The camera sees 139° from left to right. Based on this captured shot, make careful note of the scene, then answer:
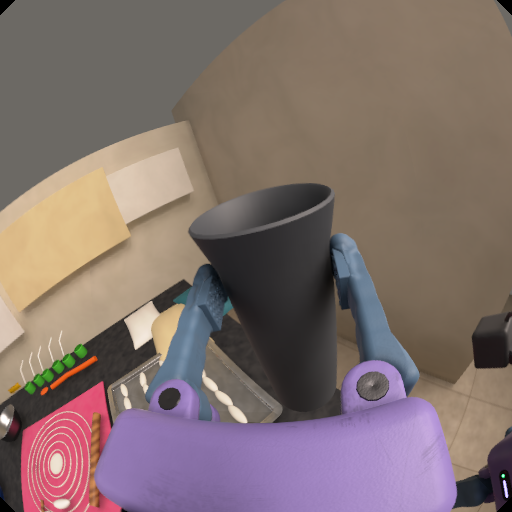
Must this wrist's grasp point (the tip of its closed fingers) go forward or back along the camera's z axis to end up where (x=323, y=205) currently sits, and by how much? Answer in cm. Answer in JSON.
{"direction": "back", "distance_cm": 4.4}

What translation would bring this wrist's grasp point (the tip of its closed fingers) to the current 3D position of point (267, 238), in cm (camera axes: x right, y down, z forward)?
(-0.7, -1.6, -4.8)

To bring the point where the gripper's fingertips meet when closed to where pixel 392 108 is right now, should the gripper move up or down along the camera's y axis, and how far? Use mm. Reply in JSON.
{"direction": "up", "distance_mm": 559}

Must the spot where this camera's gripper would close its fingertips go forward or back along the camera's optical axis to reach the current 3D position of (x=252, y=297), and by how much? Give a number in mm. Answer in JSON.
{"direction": "back", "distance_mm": 22}

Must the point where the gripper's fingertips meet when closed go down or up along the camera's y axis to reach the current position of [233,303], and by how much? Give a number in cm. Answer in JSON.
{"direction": "down", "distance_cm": 2.1}

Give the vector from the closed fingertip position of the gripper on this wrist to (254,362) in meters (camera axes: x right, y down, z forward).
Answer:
(-0.018, 0.403, 0.614)

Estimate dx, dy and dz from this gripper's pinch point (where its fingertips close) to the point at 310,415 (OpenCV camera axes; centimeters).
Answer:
(15.3, 47.3, 36.4)

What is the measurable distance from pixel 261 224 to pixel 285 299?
0.249 ft

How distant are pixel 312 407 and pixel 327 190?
215 mm

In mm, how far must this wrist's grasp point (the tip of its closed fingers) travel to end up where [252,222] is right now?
49

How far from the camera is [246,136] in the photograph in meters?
1.205

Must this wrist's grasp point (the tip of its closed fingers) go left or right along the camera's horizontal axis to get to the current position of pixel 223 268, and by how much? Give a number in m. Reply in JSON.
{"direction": "left", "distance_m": 0.029}

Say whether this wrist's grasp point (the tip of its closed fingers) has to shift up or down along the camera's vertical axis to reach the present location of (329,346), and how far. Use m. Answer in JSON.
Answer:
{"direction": "down", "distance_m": 0.060}

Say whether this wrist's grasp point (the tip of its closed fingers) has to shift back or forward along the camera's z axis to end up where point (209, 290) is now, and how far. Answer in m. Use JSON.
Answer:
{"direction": "back", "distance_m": 0.019}

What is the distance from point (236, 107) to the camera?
111.5 cm

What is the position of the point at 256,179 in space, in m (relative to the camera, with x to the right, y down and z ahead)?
(0.003, -0.515, 1.362)

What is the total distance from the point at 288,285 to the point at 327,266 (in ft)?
0.094

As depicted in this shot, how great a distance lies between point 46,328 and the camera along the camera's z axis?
3.552ft

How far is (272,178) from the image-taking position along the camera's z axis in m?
1.246

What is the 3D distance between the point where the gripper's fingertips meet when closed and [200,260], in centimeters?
188.9
